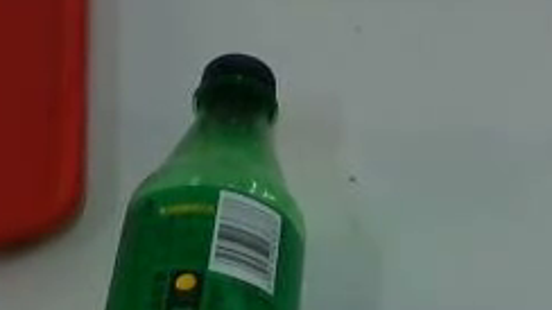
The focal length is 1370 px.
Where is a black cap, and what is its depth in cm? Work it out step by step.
Location: (234, 75)
Opposite edges: (202, 78), (274, 89)
Span in the image = √((274 − 202)² + (89 − 78)²) = 73 px
Physical span ≈ 2.7 cm
Distance from the camera = focal length × physical span / span in the image = 1370 × 2.7 / 73 = 50.7 cm
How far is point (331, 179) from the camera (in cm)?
53.0
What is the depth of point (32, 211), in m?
0.506
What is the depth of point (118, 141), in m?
0.543
